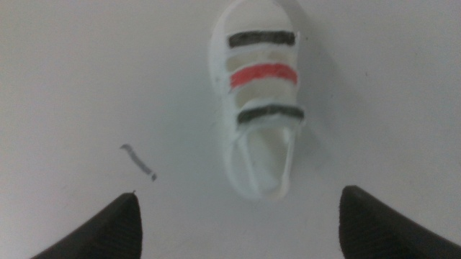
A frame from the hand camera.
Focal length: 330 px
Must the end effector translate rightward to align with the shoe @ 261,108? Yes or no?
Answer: yes
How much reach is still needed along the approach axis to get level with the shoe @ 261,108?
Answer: Roughly 8.1 centimetres ahead of the tips.
